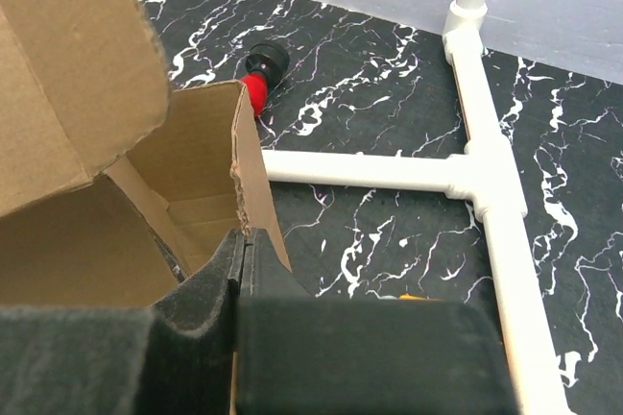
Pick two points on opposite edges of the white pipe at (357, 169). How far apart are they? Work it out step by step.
Physical size ≈ 2.5 cm
Edges: (356, 186), (358, 154)
Size in pixels = sqrt((358 - 356)^2 + (186 - 154)^2) = 32 px
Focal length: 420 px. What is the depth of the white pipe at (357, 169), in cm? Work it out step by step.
Depth = focal length * physical size / size in pixels = 420 * 2.5 / 32 = 32.8 cm
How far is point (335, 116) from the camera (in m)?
0.394
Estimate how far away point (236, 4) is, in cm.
52.4
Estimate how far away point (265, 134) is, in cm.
39.0
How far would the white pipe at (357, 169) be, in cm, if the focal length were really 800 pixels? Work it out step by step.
Depth = focal length * physical size / size in pixels = 800 * 2.5 / 32 = 62.5 cm
